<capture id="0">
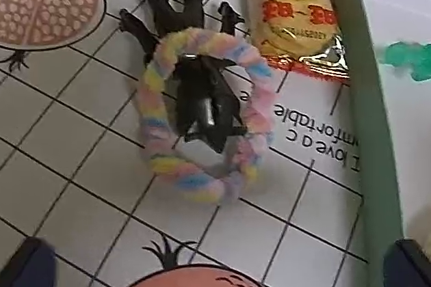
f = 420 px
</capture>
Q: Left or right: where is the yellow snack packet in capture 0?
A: right
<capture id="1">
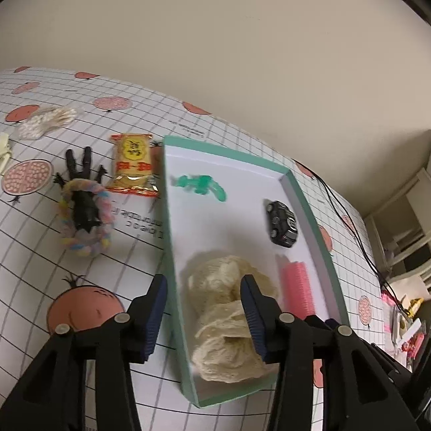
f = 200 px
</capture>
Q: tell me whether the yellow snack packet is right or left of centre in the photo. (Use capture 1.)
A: left
